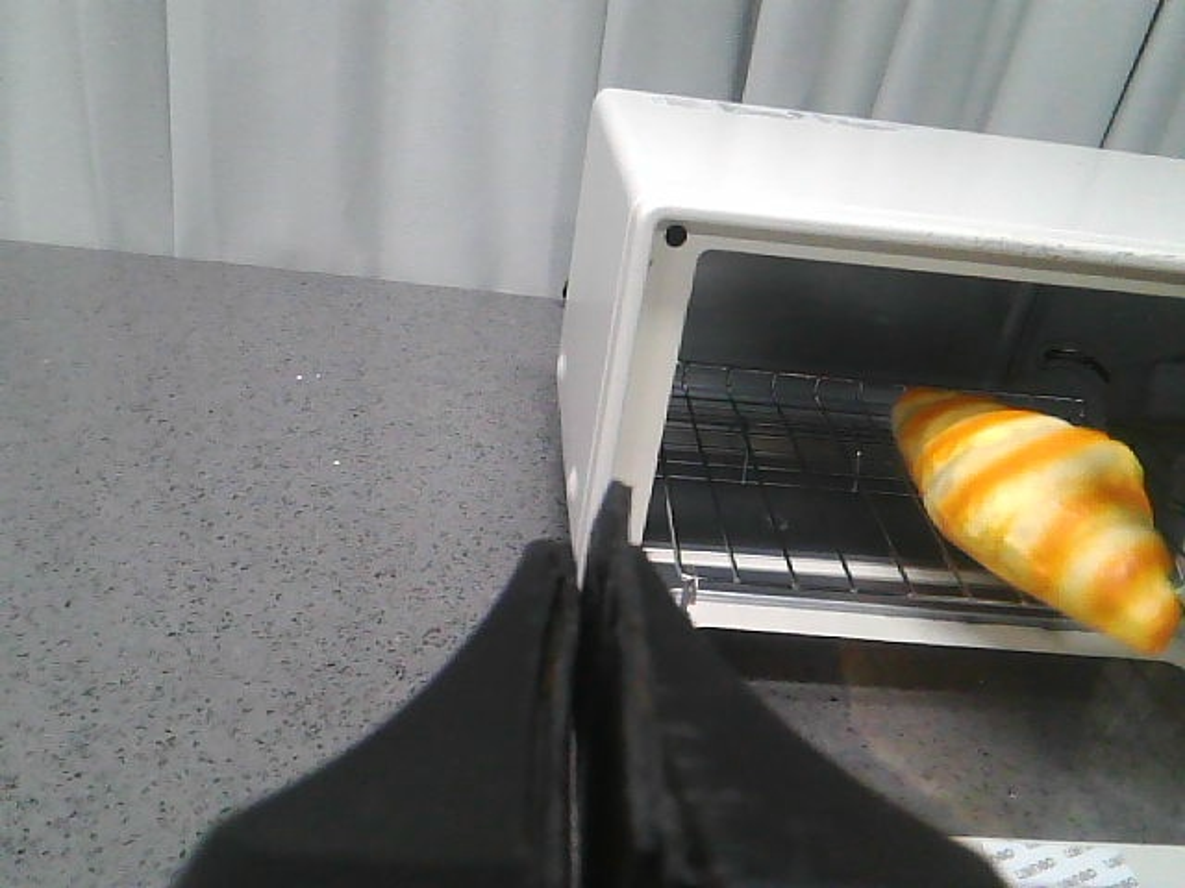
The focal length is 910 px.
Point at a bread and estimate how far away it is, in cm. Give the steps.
Location: (1039, 494)
Opposite edges: (1003, 578), (1082, 428)
Size in pixels = sqrt((1082 - 1003)^2 + (578 - 428)^2) = 170 px
Physical size ≈ 7.1 cm
Distance = focal length * physical size / size in pixels = 910 * 7.1 / 170 = 38.0 cm
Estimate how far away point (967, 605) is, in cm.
39.9
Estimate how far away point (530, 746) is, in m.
0.07
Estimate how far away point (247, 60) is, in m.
0.65
